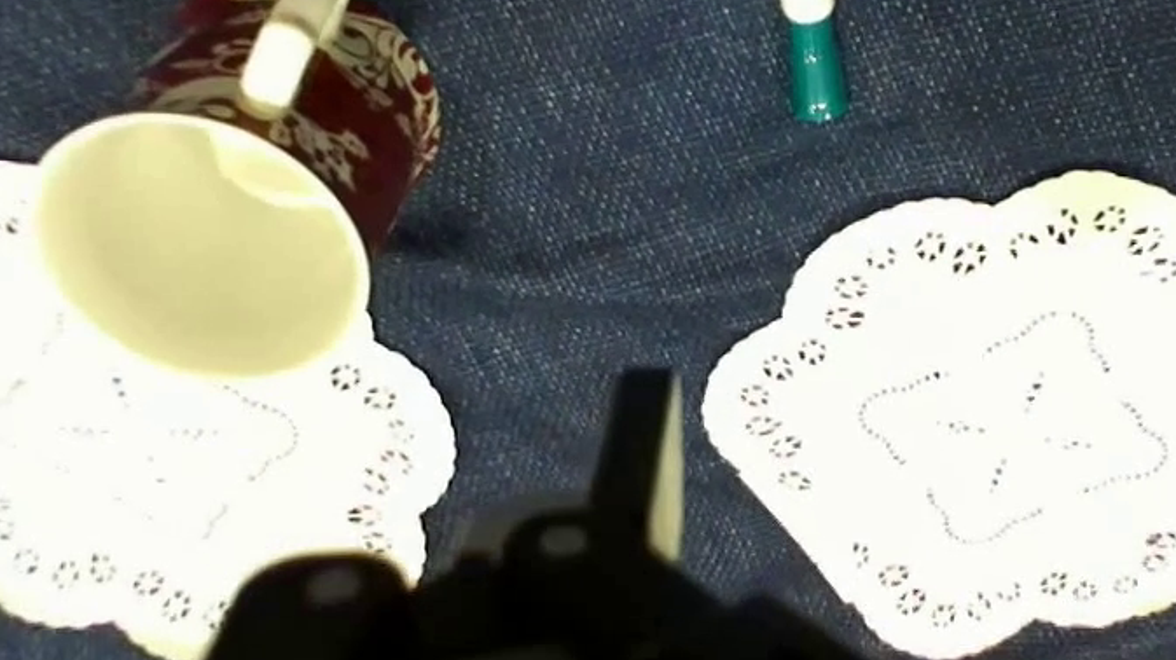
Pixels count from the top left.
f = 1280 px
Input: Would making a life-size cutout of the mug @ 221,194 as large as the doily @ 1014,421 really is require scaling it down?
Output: No.
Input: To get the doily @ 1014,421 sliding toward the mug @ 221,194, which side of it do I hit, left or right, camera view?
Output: Right.
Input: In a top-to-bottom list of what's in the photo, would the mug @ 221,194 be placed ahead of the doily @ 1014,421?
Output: Yes.
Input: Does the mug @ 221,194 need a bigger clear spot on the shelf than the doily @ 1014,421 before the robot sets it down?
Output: No.
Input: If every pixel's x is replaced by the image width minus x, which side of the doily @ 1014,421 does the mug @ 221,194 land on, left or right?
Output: Right.
